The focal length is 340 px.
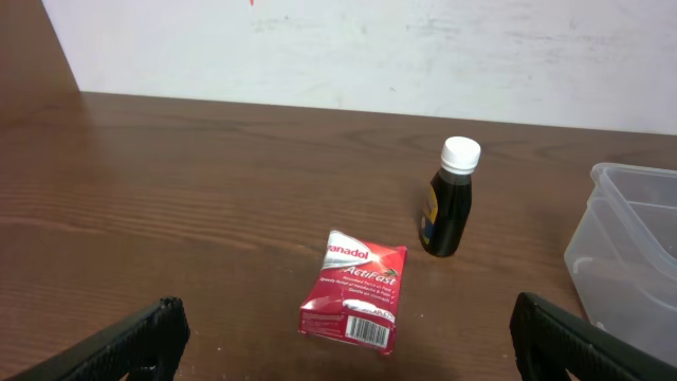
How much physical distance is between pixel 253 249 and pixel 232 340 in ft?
0.305

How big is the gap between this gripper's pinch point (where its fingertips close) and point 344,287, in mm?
161

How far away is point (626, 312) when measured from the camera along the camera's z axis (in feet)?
0.791

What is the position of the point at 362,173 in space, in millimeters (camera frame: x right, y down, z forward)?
(28, -24, 445)

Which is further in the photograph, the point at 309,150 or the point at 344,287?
the point at 309,150

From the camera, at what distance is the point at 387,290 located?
0.249 m

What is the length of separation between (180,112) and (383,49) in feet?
1.141

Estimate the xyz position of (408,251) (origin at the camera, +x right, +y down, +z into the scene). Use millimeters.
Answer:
(66, 59, 337)

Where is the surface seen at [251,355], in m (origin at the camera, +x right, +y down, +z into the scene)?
(-0.065, 0.118, 0.247)

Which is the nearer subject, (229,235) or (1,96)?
(229,235)

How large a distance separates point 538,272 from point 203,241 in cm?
32.1

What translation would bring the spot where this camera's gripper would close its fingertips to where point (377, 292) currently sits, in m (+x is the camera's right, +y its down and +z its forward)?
(0.027, 0.039, 0.152)

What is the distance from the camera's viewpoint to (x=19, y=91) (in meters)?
0.531

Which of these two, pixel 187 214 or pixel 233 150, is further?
pixel 233 150

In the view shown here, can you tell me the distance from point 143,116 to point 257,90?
0.189 m

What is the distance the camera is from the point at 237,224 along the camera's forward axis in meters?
0.357

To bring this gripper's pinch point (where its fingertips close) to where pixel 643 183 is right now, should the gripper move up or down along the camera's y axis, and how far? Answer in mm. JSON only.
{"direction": "up", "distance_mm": 40}

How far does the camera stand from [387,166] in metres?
0.458

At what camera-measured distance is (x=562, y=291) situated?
0.991ft

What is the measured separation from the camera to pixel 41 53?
1.812 feet

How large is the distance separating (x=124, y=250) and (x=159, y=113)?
1.048 ft

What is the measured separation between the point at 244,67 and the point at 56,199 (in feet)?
1.054

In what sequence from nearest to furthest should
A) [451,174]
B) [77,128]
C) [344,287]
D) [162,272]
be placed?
1. [344,287]
2. [451,174]
3. [162,272]
4. [77,128]

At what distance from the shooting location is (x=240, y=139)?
50.5 cm

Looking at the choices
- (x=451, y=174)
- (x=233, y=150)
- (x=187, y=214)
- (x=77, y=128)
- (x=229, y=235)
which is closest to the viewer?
(x=451, y=174)

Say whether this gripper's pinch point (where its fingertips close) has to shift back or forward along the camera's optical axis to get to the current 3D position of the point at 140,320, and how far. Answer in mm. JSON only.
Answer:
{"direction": "back", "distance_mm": 19}

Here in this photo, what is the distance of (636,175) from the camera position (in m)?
0.283
